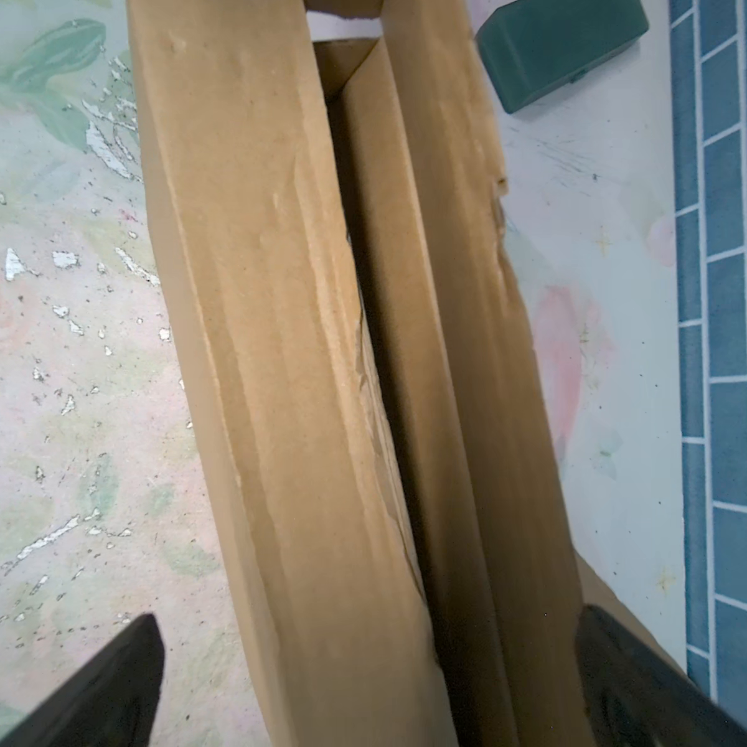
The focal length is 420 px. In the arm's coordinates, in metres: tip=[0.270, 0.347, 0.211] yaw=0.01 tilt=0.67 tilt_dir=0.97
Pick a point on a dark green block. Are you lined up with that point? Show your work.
Dark green block: pixel (541, 40)
Going straight down, the gripper lands at: (314, 582)
Gap right in the picture ≈ 0.242 m
Gap up in the picture ≈ 0.345 m
Picture right, in the arm's axes = (cos(yaw), sin(yaw)) = (cos(0.01), sin(0.01)) = (1.000, 0.010)
Picture up, in the arm's axes = (-sin(yaw), cos(yaw)) = (-0.010, 1.000)
Move = gap right × picture right + gap up × picture up = 0.242 × (1.000, 0.010) + 0.345 × (-0.010, 1.000) = (0.239, 0.347) m
Target = tip + move = (0.270, 0.347) + (0.239, 0.347) = (0.509, 0.694) m
Length of the move = √(0.239² + 0.347²) = 0.421 m
Lined up (within 0.02 m)? 0.421 ≥ 0.02, so no
